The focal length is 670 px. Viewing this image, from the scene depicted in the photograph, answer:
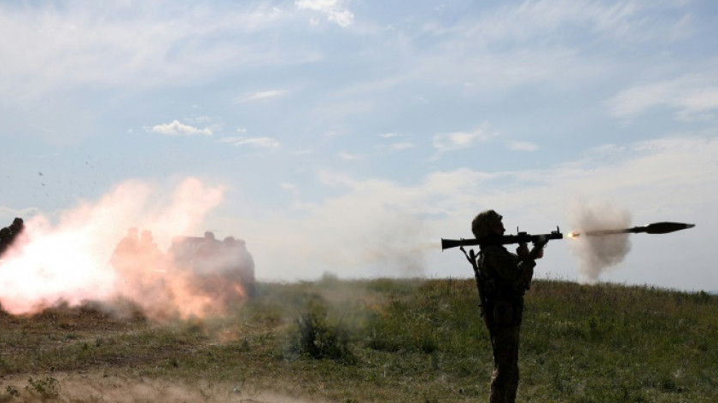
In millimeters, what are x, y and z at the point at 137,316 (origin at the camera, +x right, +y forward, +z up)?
(-6977, 21117, -3614)

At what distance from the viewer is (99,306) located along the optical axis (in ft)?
70.9

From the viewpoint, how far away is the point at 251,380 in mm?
11342

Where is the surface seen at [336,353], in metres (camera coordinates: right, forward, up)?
(-0.46, 13.84, -3.14)

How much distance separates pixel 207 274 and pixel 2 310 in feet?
22.2

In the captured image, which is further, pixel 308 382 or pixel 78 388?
pixel 308 382

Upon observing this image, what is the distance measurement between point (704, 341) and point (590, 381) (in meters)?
6.03

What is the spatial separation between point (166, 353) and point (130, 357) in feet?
2.99

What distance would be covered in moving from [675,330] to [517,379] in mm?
11604

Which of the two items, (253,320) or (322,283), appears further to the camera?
(253,320)

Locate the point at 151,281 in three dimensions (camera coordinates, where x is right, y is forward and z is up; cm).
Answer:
(-744, 2408, -287)

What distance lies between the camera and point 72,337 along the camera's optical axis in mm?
15637

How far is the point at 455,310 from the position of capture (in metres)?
19.0

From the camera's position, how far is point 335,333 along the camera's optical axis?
14.4 metres

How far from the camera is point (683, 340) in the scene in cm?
1658

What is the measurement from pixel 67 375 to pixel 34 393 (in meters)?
1.80

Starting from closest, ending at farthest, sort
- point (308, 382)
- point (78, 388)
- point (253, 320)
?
point (78, 388)
point (308, 382)
point (253, 320)

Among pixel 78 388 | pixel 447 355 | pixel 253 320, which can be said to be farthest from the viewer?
pixel 253 320

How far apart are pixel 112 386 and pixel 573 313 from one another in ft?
43.3

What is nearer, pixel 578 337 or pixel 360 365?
pixel 360 365

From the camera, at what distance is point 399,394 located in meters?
10.9

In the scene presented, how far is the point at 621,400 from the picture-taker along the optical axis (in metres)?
10.5

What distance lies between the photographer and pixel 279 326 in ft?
57.5
